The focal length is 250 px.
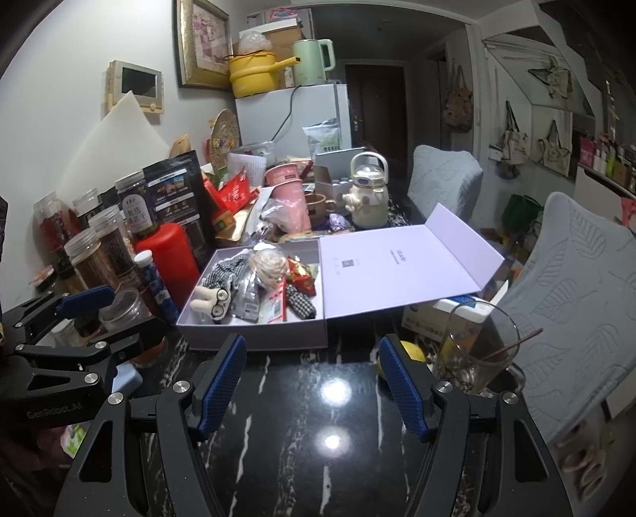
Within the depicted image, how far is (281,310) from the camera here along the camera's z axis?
0.363 metres

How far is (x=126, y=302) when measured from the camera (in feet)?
0.936

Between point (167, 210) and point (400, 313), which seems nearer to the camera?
point (400, 313)

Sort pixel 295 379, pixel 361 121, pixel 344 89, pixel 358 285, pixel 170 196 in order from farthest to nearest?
pixel 361 121, pixel 344 89, pixel 170 196, pixel 358 285, pixel 295 379

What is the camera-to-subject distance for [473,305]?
233mm

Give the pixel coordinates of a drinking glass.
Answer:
(477, 350)

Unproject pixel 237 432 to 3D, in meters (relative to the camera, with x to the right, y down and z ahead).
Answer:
(-0.092, 0.193, 0.239)

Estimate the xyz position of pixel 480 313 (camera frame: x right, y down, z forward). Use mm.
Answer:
(197, 49, 236)

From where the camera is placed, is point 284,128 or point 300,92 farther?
point 284,128

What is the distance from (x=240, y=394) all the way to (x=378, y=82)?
13.474 feet

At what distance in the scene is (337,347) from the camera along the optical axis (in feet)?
1.110

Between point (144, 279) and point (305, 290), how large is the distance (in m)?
0.277

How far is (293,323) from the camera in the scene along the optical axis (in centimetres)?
30.9

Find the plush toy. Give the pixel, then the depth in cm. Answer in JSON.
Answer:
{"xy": [211, 300], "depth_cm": 36.5}

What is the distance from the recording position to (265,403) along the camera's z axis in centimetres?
27.2

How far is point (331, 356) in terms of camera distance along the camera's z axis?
326 millimetres

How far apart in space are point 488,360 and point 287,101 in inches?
44.49

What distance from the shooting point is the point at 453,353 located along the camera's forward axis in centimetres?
19.5

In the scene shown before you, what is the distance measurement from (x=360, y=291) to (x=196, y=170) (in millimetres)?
403
